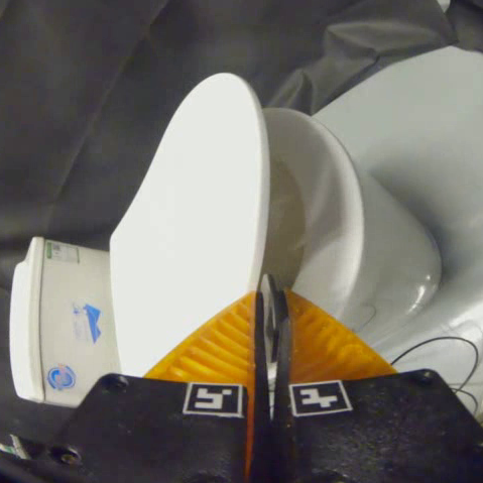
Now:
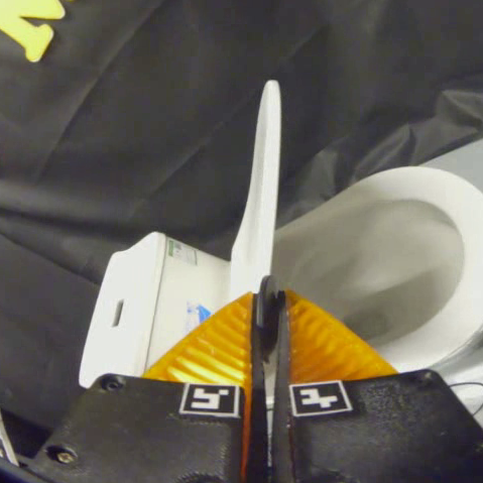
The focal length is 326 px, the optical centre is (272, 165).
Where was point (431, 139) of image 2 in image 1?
[327, 80]
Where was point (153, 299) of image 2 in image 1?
[37, 305]
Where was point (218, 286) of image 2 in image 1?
[104, 281]
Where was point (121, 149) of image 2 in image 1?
[16, 160]
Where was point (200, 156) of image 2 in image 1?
[88, 149]
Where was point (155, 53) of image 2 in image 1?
[17, 58]
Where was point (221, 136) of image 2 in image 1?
[101, 124]
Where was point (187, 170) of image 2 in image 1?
[81, 166]
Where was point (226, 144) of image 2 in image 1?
[109, 131]
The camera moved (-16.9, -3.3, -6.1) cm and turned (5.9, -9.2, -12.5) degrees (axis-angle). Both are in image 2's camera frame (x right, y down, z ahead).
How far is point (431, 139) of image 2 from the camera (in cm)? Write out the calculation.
In image 1: (327, 80)
Lens distortion: too large to triangulate
Depth by eye ≈ 96.2 cm
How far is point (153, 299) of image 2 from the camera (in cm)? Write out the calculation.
In image 1: (37, 305)
Lens distortion: too large to triangulate
Depth by eye ≈ 45.3 cm
